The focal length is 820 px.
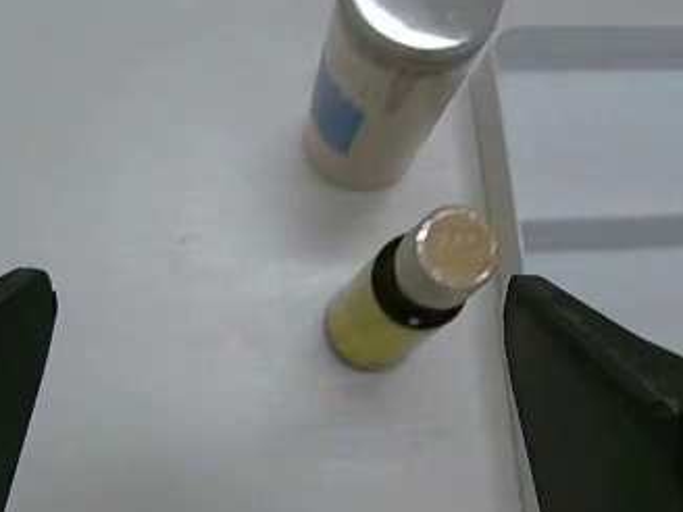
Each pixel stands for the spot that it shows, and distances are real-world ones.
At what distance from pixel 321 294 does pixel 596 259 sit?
14.1 cm

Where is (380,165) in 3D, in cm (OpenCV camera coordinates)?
(1.8, -4.3, 38.2)

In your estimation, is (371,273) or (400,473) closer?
(371,273)

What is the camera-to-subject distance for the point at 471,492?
0.39m

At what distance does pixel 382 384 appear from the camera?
0.39m

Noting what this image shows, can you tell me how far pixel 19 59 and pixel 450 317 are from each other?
26.2cm

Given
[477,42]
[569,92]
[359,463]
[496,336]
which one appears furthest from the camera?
[569,92]

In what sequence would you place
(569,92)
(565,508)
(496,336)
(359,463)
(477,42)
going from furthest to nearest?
(569,92) → (496,336) → (359,463) → (477,42) → (565,508)

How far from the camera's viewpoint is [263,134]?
41.4 cm

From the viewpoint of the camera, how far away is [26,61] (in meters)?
0.41

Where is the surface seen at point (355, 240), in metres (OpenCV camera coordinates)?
(0.006, -0.008, 0.407)

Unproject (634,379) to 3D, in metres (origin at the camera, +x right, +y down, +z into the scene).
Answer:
(0.034, 0.014, 0.097)

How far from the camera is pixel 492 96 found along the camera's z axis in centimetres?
40.6

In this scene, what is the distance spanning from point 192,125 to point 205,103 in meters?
0.01

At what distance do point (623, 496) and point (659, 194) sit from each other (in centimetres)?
36.5

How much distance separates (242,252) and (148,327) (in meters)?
0.06

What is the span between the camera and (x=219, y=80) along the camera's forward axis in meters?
0.42

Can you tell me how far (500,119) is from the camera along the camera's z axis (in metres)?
0.40

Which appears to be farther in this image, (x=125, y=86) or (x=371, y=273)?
(x=125, y=86)

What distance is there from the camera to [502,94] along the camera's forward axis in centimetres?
43.5

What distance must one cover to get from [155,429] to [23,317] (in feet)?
0.81

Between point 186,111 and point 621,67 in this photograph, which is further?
point 621,67

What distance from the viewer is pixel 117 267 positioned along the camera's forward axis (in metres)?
0.39
